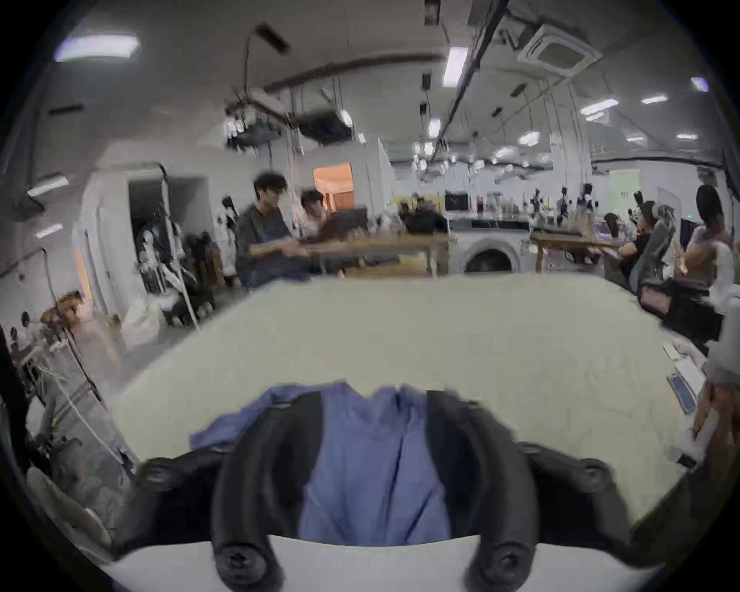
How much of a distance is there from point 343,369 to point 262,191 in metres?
1.43

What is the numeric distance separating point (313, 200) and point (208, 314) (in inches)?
83.86

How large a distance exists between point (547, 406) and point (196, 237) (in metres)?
5.26

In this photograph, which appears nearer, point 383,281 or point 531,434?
point 531,434

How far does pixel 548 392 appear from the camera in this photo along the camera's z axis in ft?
1.06

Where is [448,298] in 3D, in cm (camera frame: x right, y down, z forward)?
(30.3, 0.8, 81.6)

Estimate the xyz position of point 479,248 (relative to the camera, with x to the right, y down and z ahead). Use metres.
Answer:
(0.701, -0.312, 1.285)

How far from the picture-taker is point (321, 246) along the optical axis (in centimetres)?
132.8

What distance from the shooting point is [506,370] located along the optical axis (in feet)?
1.35

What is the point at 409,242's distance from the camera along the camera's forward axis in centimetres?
124.9

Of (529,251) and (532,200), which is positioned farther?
(532,200)

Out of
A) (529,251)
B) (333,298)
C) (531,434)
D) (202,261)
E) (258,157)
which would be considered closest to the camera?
(531,434)

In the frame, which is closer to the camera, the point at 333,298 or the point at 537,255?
the point at 333,298

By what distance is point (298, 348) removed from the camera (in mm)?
571

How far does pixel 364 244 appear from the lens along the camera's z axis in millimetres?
1282

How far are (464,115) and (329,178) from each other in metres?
5.62

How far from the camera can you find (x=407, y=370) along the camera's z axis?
463 mm

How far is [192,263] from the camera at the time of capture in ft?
11.85

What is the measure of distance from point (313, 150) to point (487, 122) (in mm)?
6430

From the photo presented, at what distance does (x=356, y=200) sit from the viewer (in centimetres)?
578.6

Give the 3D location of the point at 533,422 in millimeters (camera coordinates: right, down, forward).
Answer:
(287, 222, 274)

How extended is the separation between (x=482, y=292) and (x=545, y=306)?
0.27 m

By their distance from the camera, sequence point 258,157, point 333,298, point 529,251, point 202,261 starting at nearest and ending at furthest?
point 333,298
point 529,251
point 202,261
point 258,157
